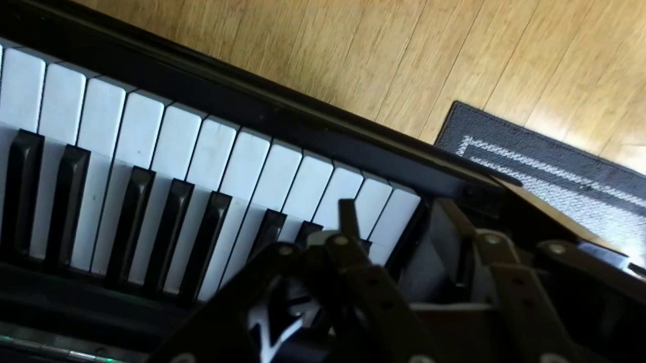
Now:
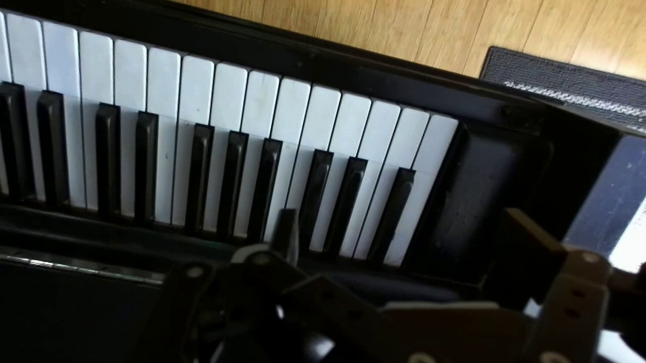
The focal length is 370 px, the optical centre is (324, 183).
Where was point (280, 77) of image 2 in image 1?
[238, 129]
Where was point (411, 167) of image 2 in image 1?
[367, 238]
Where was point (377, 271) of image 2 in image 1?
[318, 343]
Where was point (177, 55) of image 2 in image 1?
[122, 90]
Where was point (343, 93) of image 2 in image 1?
[305, 153]
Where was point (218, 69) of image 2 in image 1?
[168, 112]
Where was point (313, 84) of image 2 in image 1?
[273, 140]
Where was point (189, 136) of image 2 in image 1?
[124, 179]
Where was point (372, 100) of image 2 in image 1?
[335, 164]
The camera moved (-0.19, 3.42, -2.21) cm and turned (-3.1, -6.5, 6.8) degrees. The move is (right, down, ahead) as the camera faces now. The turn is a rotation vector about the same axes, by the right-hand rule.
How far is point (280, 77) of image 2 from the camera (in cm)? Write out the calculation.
Same point in image 1: (238, 129)
Lens distortion: small
With the camera's turn undone = (238, 129) rotated by (3.1, 6.5, -6.8) degrees = (274, 118)
Parallax in y = 118 − 77 = 41 px
Pixels from centre = 118 − 183 = -65 px
Depth = (focal length × move down − pixels from centre × move ahead) ÷ parallax = (370 × 3.42 − (-65) × (-2.21)) ÷ 41 = (1265.4 − 143.65) ÷ 41 = 1121.75 ÷ 41 = 27.4 cm
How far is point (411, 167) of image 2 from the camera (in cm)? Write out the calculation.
Same point in image 1: (367, 238)
Lens distortion: small
With the camera's turn undone = (367, 238) rotated by (3.1, 6.5, -6.8) degrees = (415, 211)
Parallax in y = 211 − 167 = 44 px
Pixels from centre = 211 − 183 = 28 px
Depth = (focal length × move down − pixels from centre × move ahead) ÷ parallax = (370 × 3.42 − 28 × (-2.21)) ÷ 44 = (1265.4 − (-61.88)) ÷ 44 = 1327.28 ÷ 44 = 30.2 cm
